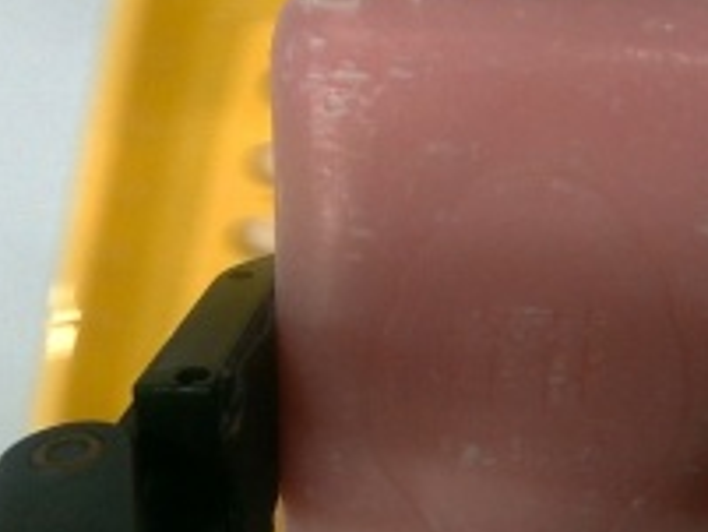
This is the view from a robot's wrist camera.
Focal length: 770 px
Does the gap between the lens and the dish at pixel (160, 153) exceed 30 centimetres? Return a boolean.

false

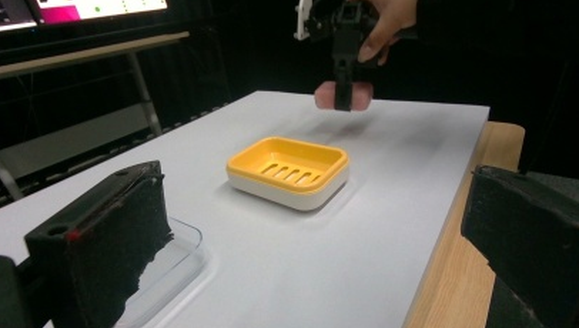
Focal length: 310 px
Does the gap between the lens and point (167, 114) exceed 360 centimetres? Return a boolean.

false

